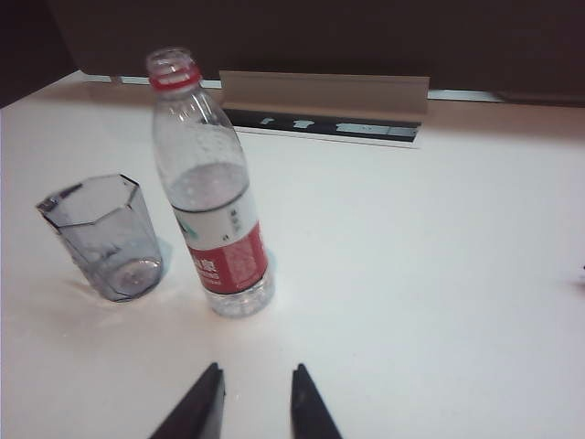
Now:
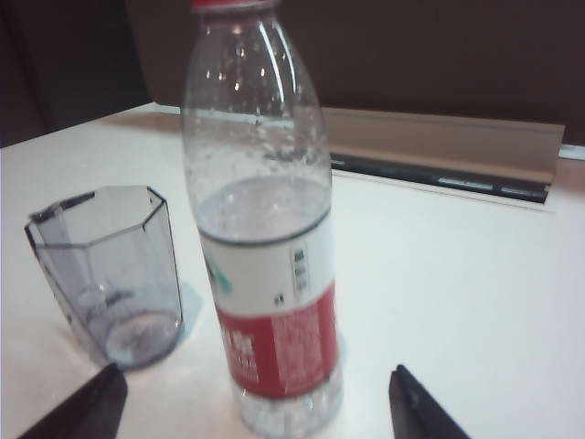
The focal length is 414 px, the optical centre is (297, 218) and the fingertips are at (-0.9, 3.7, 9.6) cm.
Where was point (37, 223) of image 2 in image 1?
[47, 211]
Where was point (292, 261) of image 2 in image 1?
[230, 216]
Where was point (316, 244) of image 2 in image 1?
[243, 204]
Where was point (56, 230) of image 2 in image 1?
[61, 213]
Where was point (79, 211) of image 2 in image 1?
[74, 198]
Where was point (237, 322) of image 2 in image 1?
[203, 253]
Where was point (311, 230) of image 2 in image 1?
[238, 197]
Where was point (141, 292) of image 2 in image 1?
[130, 247]
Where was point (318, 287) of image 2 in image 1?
[248, 227]
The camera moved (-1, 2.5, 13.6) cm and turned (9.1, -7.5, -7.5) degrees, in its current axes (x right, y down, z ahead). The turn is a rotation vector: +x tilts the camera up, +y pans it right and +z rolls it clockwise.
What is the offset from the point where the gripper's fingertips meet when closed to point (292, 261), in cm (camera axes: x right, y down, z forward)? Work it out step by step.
Same point in image 1: (230, 216)
Lens distortion: small, but the parallax is too slight for a reliable depth
Depth ≈ 16.8 cm
Right of the camera = (x - centre x) × depth / focal length = (292 - 297) × 16.8 / 414 = -0.2 cm
Down from the camera = (y - centre y) × depth / focal length = (261 - 218) × 16.8 / 414 = 1.7 cm
Offset = (right, down, depth) - fingertips = (-0.2, 1.7, 16.8) - (-0.9, 3.7, 9.6) = (0.7, -2.0, 7.2) cm
Between the fingers? no
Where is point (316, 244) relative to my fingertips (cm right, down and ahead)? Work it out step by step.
Same point in image 1: (243, 204)
Lens distortion: small, but the parallax is too slight for a reliable depth
Depth ≈ 17.4 cm
Right of the camera = (x - centre x) × depth / focal length = (316 - 297) × 17.4 / 414 = 0.8 cm
Down from the camera = (y - centre y) × depth / focal length = (244 - 218) × 17.4 / 414 = 1.1 cm
Offset = (right, down, depth) - fingertips = (0.8, 1.1, 17.4) - (-0.9, 3.7, 9.6) = (1.7, -2.6, 7.8) cm
Between the fingers? no
